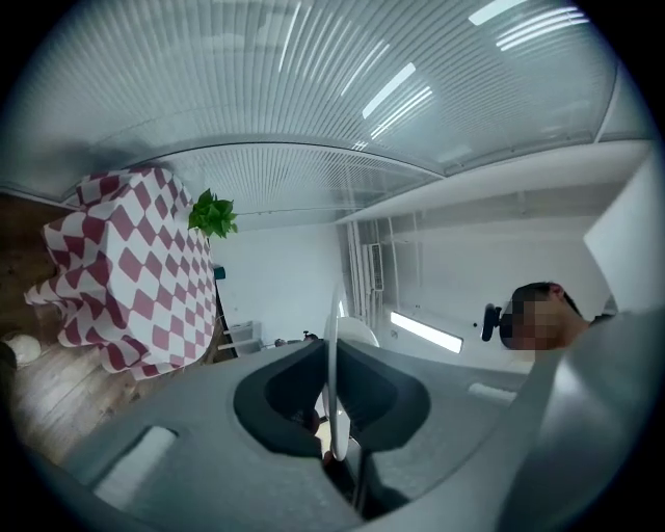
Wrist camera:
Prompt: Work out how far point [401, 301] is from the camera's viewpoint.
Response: 300.9 centimeters

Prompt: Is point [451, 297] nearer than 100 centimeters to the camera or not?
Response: No

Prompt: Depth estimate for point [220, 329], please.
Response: 237.7 centimeters

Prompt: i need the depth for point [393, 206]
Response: 194.8 centimeters

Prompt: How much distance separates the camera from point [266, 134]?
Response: 45.7 centimeters

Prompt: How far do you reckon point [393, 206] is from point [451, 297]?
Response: 166.5 centimeters

